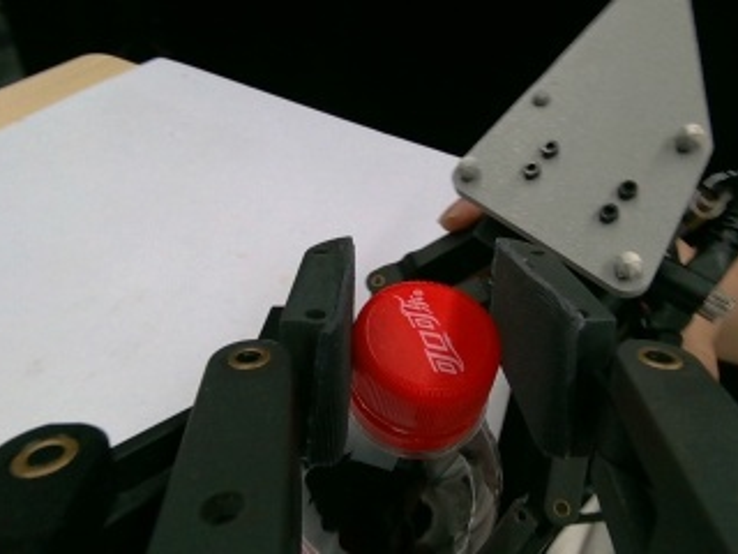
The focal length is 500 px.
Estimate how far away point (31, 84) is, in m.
0.54
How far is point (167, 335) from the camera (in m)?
0.33
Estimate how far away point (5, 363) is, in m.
0.30
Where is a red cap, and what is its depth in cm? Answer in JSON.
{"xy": [425, 361], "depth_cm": 9.9}
